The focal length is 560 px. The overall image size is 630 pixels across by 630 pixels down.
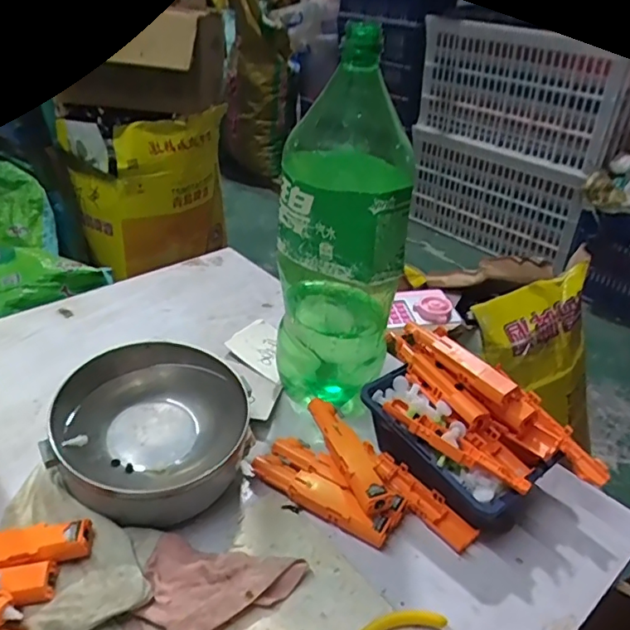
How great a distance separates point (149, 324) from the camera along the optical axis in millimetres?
633

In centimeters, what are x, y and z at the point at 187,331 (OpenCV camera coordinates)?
(-14.2, 1.9, 62.6)

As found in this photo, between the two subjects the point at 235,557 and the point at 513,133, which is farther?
the point at 513,133

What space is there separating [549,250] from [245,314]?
1.443 m

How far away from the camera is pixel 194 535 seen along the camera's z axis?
0.414 meters

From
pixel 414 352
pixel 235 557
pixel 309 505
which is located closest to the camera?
pixel 235 557

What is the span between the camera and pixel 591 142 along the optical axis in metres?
1.475

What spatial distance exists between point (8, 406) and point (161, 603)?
0.844ft

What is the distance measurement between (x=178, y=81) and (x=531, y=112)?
3.460 feet

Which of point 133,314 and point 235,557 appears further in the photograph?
point 133,314

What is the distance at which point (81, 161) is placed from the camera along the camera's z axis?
3.385ft

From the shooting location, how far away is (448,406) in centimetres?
44.7

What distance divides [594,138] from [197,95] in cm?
102.9

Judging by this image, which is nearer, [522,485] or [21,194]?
[522,485]

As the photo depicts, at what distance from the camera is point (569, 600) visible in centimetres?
38.7

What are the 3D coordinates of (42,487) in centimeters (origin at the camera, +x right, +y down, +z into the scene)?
(-19.8, 12.5, 40.9)

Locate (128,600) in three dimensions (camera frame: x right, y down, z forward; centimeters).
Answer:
(-11.6, 17.8, 35.0)

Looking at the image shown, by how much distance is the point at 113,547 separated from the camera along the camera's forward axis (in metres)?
0.377

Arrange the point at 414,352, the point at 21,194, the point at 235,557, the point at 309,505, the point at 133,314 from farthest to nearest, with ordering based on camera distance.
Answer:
the point at 21,194 → the point at 133,314 → the point at 414,352 → the point at 309,505 → the point at 235,557

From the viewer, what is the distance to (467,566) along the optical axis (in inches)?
16.02

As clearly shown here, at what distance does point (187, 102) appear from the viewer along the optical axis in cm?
102.0

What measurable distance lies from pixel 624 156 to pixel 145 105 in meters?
1.151

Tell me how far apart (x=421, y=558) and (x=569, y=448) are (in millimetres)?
143
